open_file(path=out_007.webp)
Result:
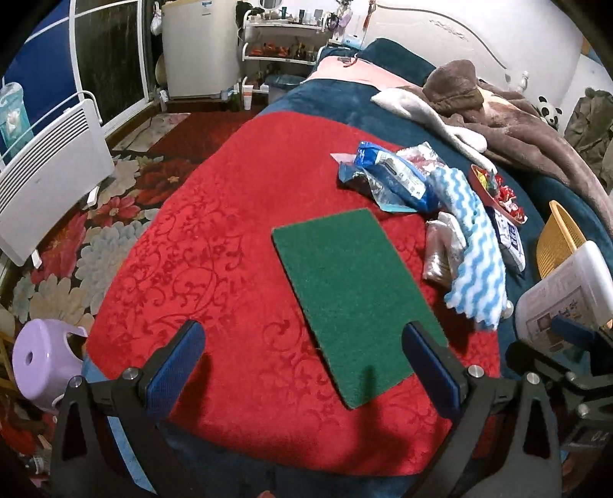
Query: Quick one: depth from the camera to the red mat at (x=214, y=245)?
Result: The photo places the red mat at (x=214, y=245) at a depth of 18.7 cm.
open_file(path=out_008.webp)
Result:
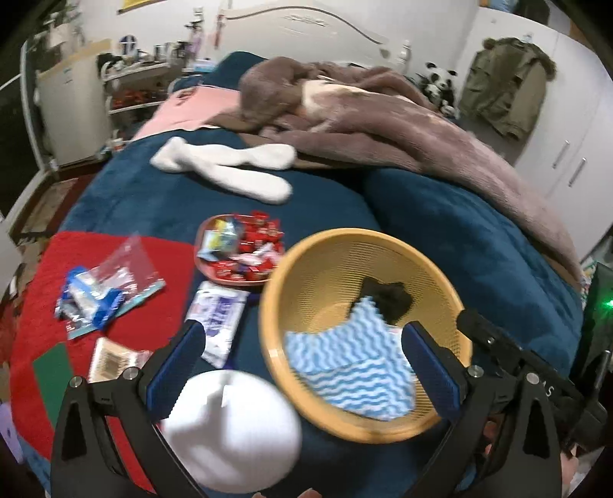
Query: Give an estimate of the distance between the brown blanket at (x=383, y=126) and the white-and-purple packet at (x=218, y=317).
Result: From the brown blanket at (x=383, y=126) to the white-and-purple packet at (x=218, y=317) it is 50.1 cm.
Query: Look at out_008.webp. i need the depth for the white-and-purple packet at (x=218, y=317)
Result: The camera is separated from the white-and-purple packet at (x=218, y=317) by 29.0 cm.
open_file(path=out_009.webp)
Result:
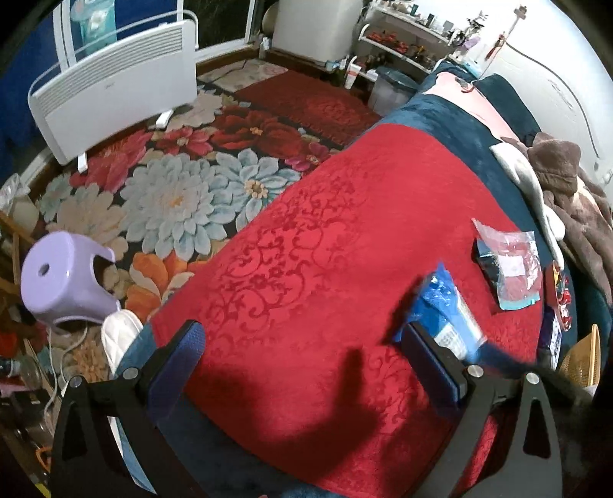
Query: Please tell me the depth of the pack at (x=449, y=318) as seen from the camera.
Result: The pack at (x=449, y=318) is at a depth of 12.3 cm.
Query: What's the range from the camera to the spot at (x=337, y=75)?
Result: Looking through the camera, the spot at (x=337, y=75) is about 119.8 cm away.
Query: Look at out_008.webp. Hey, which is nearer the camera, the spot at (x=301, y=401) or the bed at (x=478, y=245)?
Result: Between the spot at (x=301, y=401) and the bed at (x=478, y=245), the one that comes first in depth is the spot at (x=301, y=401).
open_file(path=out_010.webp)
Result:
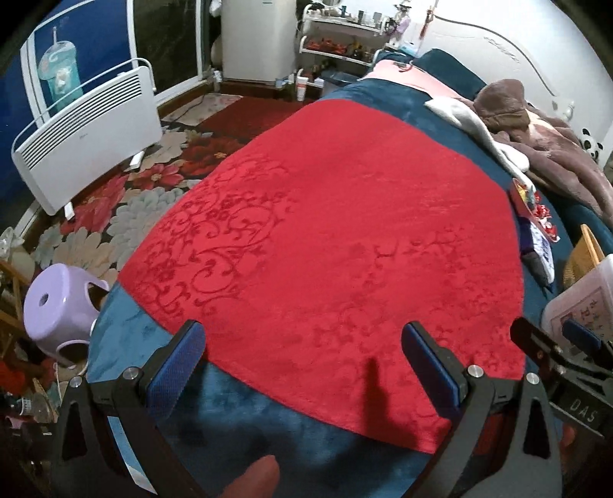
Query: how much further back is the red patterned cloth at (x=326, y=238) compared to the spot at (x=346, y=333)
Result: The depth offset of the red patterned cloth at (x=326, y=238) relative to the spot at (x=346, y=333) is 3.6 cm.
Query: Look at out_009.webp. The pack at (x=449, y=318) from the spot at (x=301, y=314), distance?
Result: The straight-line distance between the pack at (x=449, y=318) and the spot at (x=301, y=314) is 9.6 cm.
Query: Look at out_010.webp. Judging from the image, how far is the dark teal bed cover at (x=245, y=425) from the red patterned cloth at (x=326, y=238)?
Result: In the real scene, the dark teal bed cover at (x=245, y=425) and the red patterned cloth at (x=326, y=238) are separated by 14.2 cm, point to point.
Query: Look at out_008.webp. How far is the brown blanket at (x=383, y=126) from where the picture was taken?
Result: The camera depth at the brown blanket at (x=383, y=126) is 45.5 cm.
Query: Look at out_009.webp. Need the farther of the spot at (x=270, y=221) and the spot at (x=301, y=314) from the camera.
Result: Measured from the camera, the farther of the spot at (x=270, y=221) and the spot at (x=301, y=314) is the spot at (x=270, y=221).
